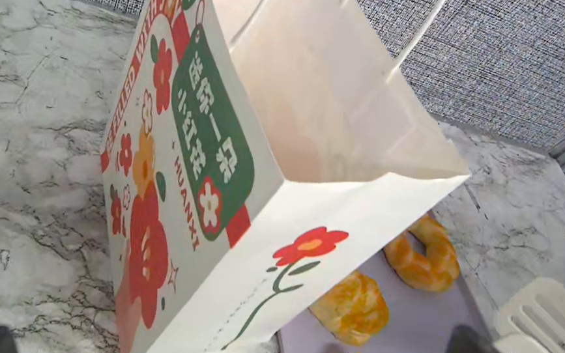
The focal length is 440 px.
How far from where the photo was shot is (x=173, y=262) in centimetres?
25.4

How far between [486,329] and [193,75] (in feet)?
1.592

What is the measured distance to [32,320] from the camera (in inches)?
12.79

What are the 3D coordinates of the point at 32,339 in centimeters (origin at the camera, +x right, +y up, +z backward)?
(-18.5, -11.1, -32.0)

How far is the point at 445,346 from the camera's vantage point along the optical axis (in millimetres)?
519

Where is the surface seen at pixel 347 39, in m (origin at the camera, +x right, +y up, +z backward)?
(0.041, 0.084, -0.280)

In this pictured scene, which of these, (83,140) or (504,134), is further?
(504,134)

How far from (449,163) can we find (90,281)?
286mm

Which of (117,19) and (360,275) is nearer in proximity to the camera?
(360,275)

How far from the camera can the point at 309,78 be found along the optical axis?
12.40 inches

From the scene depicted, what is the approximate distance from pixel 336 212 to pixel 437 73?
0.644 meters

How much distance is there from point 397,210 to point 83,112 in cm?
34.4

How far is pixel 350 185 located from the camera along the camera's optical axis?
7.19 inches

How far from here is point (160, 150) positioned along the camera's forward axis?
0.270m

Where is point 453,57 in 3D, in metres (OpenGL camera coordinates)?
(0.279, 0.190, -0.750)

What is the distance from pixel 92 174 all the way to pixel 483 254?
1.666 feet

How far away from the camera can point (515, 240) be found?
69.5 cm

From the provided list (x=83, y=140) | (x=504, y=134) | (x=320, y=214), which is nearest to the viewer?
(x=320, y=214)

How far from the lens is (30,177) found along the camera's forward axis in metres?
0.373

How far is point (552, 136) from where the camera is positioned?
36.85 inches

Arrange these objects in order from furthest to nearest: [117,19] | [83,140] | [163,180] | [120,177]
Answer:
[117,19], [83,140], [120,177], [163,180]

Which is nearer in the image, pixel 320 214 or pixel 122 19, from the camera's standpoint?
pixel 320 214

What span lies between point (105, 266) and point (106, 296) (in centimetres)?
2.3
